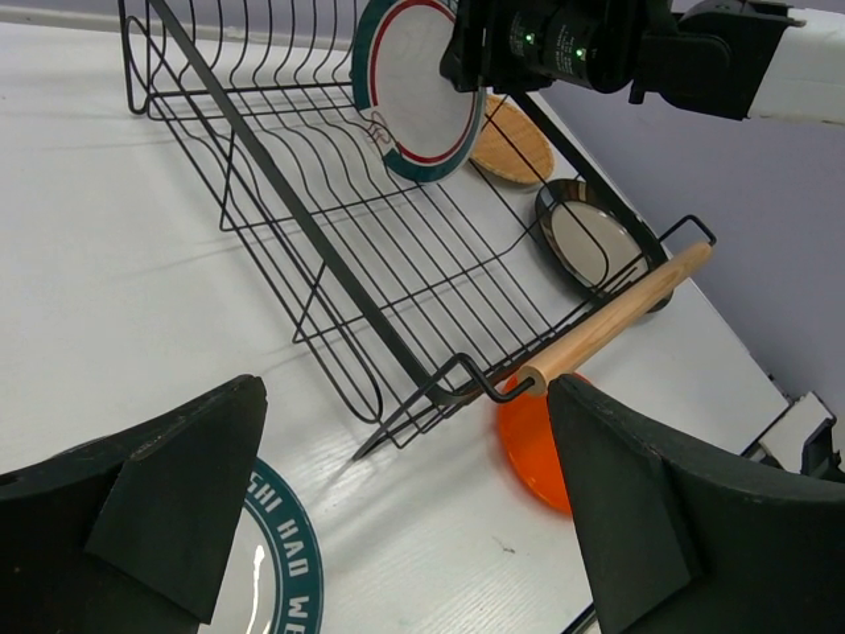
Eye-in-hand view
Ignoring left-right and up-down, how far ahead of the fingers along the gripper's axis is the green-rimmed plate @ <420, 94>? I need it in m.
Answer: Around 0.423 m to go.
